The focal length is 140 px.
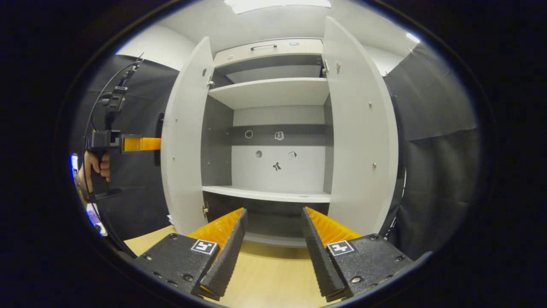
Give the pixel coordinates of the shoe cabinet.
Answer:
(273,102)

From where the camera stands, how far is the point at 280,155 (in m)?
0.723

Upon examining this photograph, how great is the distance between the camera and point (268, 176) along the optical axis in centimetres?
74.4

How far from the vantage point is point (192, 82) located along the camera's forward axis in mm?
363

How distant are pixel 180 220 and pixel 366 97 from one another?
0.622m

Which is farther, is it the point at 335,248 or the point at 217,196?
the point at 217,196

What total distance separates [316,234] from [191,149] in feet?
1.597

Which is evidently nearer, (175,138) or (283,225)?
(175,138)

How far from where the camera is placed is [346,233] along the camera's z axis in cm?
8.6

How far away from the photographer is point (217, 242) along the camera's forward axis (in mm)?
77

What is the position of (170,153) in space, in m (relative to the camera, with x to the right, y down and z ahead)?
(-0.322, -0.012, 0.333)

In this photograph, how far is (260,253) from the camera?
524 millimetres

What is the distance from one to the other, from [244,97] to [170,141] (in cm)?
38.1

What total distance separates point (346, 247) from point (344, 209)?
0.811ft

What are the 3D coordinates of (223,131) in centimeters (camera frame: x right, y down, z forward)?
(-26.2, -15.0, 66.0)

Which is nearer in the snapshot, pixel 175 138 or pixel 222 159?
pixel 175 138

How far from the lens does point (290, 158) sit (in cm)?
71.3

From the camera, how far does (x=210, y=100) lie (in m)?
0.509
